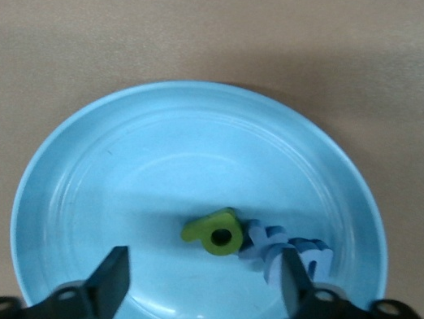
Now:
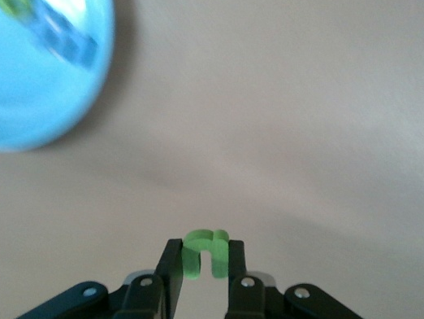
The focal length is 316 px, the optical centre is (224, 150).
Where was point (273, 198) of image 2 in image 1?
out of view
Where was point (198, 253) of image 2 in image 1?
moved
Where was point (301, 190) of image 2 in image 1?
out of view
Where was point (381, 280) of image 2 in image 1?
out of view
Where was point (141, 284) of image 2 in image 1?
on the gripper
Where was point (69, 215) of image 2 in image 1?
out of view
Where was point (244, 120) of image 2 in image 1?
out of view
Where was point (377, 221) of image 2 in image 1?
out of view
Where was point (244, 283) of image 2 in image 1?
on the gripper
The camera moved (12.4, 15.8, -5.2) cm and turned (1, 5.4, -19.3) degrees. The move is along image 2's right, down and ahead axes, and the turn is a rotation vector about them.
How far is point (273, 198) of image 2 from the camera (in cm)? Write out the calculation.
Same point in image 1: out of view, so can't triangulate
Depth ≈ 25.9 cm
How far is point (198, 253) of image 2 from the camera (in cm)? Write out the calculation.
Same point in image 1: it moved, so can't triangulate
Depth ≈ 15.3 cm
